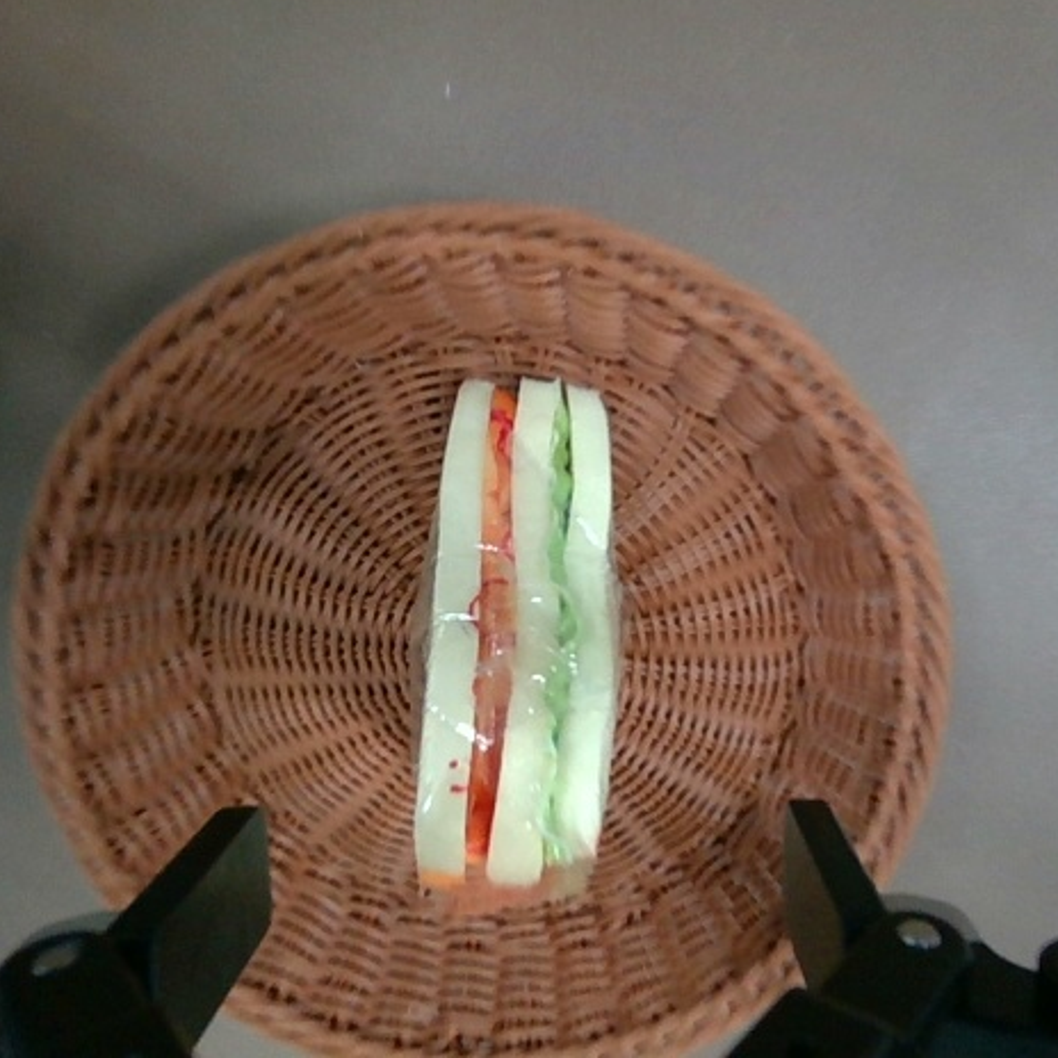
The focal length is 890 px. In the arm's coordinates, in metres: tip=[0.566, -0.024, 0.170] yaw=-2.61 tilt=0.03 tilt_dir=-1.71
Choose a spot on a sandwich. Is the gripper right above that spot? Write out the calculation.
Sandwich: at (518, 635)
Going straight down, the gripper lands at: (594, 680)
Gap right in the image: about -0.021 m
Gap up in the image: about 0.012 m
Image right, in the arm's axes = (cos(yaw), sin(yaw)) = (cos(-2.61), sin(-2.61)) = (-0.862, -0.507)
Image up, in the arm's axes = (-sin(yaw), cos(yaw)) = (0.507, -0.862)
Move = gap right * image right + gap up * image up = -0.021 * (-0.862, -0.507) + 0.012 * (0.507, -0.862) = (0.024, 0.000) m
New position = tip + move = (0.566, -0.024) + (0.024, 0.000) = (0.590, -0.024) m
Length of the move = sqrt(0.024^2 + 0.000^2) = 0.024 m
Lined up (within 0.02 m)? 0.024 >= 0.02, so no
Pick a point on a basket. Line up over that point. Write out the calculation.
Basket: at (185, 534)
Going straight down, the gripper lands at: (594, 680)
Gap right in the image: about -0.143 m
Gap up in the image: about 0.029 m
Image right, in the arm's axes = (cos(yaw), sin(yaw)) = (cos(-2.61), sin(-2.61)) = (-0.862, -0.507)
Image up, in the arm's axes = (-sin(yaw), cos(yaw)) = (0.507, -0.862)
Move = gap right * image right + gap up * image up = -0.143 * (-0.862, -0.507) + 0.029 * (0.507, -0.862) = (0.138, 0.048) m
New position = tip + move = (0.566, -0.024) + (0.138, 0.048) = (0.704, 0.024) m
Length of the move = sqrt(0.138^2 + 0.048^2) = 0.146 m
Lined up before moving (within 0.02 m)? 0.146 >= 0.02, so no
